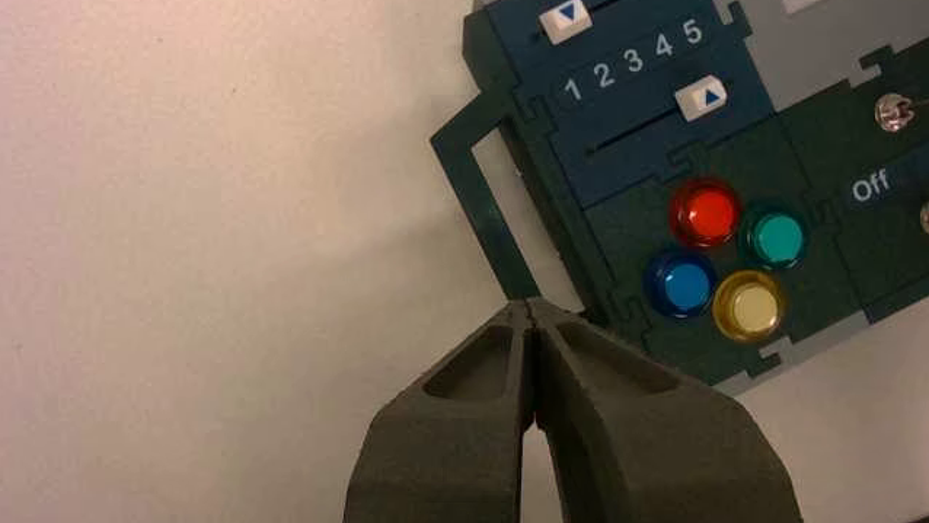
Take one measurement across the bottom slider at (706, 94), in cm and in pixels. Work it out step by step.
Physical size ~ 2.0 cm
Edge pixels: (679, 109), (723, 86)
Apparent size = sqrt((723 - 679)**2 + (109 - 86)**2) = 50 px
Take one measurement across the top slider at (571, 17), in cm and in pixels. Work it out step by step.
Physical size ~ 1.9 cm
Edge pixels: (544, 31), (586, 10)
Apparent size = sqrt((586 - 544)**2 + (31 - 10)**2) = 47 px
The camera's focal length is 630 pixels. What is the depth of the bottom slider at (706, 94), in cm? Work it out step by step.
Depth = focal length * physical size / apparent size = 630 * 2.0 / 50 = 25.2 cm
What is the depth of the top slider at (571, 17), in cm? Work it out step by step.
Depth = focal length * physical size / apparent size = 630 * 1.9 / 47 = 25.5 cm
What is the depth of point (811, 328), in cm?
28.8
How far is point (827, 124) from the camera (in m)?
0.285
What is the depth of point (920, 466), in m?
0.386
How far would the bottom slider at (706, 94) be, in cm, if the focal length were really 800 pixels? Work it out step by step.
Depth = focal length * physical size / apparent size = 800 * 2.0 / 50 = 32.0 cm
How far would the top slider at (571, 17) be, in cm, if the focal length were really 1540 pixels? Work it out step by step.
Depth = focal length * physical size / apparent size = 1540 * 1.9 / 47 = 62.3 cm
